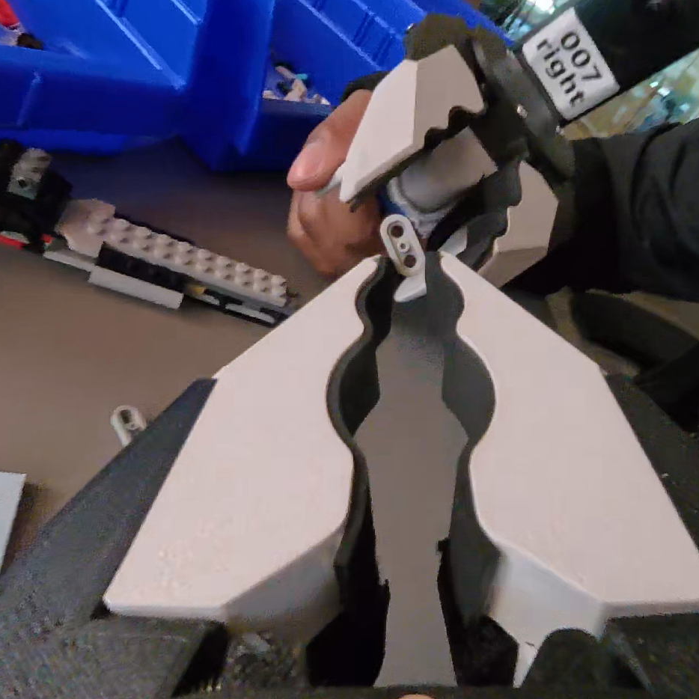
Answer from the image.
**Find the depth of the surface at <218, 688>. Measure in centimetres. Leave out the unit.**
6.5

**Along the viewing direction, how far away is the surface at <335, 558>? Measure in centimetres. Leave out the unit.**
7.1

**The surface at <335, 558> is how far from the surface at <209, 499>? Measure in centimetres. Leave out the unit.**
1.9

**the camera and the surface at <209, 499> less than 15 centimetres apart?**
Yes

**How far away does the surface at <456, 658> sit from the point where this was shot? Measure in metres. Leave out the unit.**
0.199

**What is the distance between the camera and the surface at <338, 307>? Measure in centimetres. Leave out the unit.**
11.4

